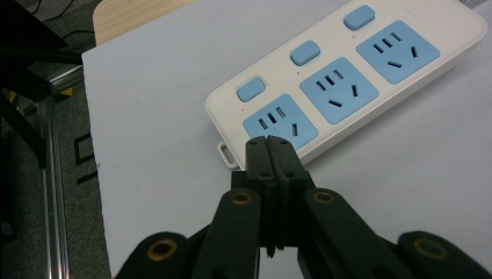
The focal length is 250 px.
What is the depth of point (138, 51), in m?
0.238
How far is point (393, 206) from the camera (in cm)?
15.1
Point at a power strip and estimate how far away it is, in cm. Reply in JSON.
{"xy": [384, 44], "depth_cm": 15.3}
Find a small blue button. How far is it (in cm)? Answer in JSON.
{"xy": [306, 51], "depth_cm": 16.1}
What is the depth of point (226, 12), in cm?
23.0
